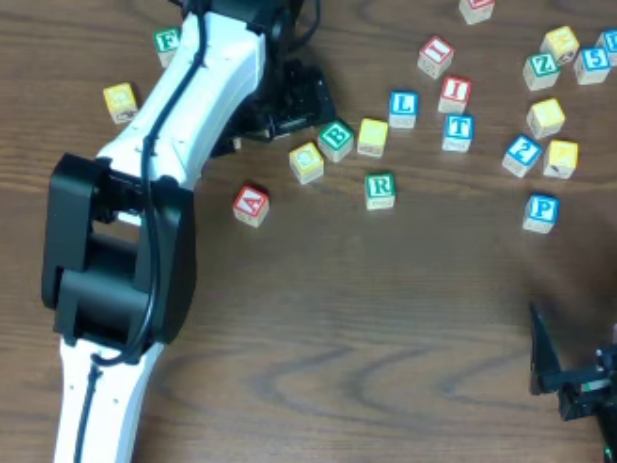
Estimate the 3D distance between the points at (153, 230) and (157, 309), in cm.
5.8
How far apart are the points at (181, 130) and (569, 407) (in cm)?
39.1
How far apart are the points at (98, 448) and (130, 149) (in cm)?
22.3
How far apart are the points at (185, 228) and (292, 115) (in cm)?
31.9
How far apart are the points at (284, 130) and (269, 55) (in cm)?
15.7
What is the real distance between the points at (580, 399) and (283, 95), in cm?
38.8
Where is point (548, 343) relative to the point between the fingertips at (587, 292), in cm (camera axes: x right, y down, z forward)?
-4.6, 4.1, -4.0
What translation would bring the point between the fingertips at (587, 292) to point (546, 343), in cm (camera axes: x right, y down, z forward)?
-4.7, 4.1, -4.0
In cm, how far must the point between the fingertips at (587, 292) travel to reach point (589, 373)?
9.2
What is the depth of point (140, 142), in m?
0.584
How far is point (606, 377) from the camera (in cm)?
69.9
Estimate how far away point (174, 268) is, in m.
0.567
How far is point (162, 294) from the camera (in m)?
0.570
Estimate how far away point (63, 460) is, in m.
0.640
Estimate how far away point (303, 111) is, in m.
0.857
